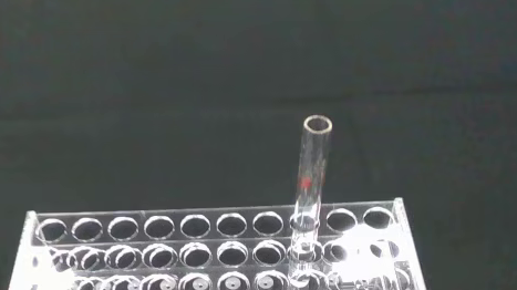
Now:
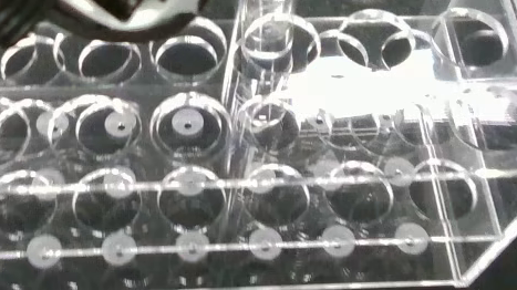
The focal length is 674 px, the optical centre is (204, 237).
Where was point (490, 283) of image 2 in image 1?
out of view
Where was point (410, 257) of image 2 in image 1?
out of view
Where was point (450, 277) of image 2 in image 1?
out of view
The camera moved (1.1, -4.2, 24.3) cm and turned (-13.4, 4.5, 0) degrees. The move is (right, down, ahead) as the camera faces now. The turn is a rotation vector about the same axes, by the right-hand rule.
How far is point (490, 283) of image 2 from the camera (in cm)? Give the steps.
Same point in image 1: out of view, so can't triangulate
Estimated depth ≈ 22.3 cm
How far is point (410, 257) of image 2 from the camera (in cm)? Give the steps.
Same point in image 1: out of view, so can't triangulate
Estimated depth ≈ 22.5 cm
